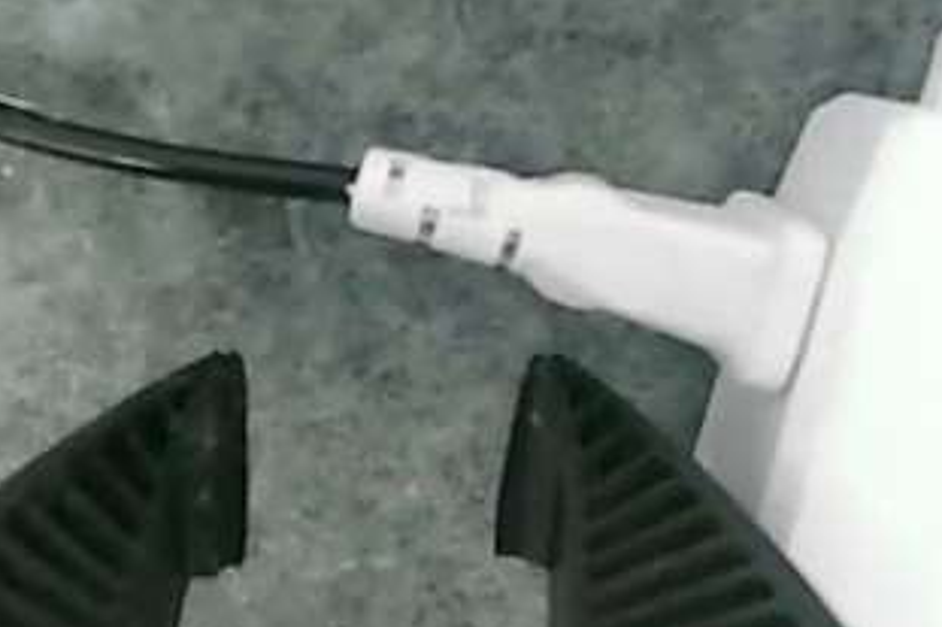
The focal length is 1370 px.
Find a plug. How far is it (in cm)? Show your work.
Location: (643, 252)
Opposite edges: (403, 151), (809, 312)
Size in pixels = √((809 − 403)² + (312 − 151)²) = 437 px
True size ≈ 3.7 cm
Depth = focal length × true size ÷ size in pixels = 1370 × 3.7 ÷ 437 = 11.6 cm
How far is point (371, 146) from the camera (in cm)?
13.2
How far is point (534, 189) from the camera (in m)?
0.119
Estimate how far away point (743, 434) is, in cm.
12.3
